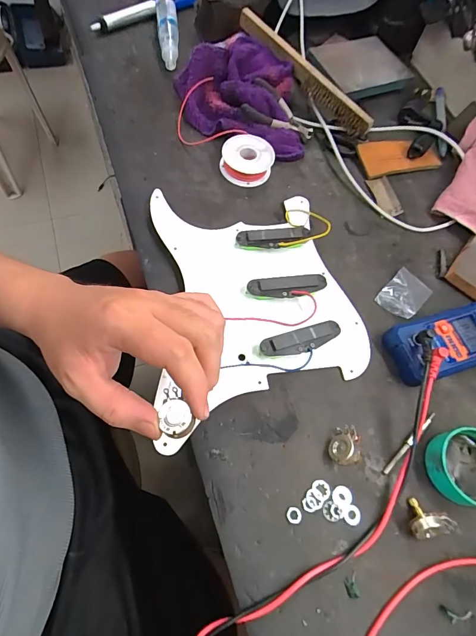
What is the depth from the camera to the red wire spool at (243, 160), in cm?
43.6
